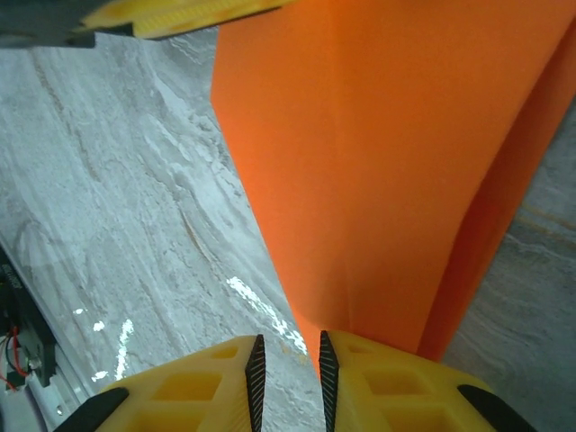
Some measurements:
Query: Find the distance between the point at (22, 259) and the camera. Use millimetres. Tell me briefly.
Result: It's about 339 millimeters away.
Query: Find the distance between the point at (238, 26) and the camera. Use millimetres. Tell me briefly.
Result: It's about 103 millimeters away.
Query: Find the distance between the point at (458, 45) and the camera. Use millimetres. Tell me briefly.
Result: It's about 67 millimeters away.
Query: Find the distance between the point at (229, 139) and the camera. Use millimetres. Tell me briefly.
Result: It's about 115 millimeters away.
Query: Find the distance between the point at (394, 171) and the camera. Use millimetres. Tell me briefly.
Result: It's about 79 millimeters away.
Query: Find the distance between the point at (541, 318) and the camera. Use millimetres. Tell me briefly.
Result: It's about 68 millimeters away.
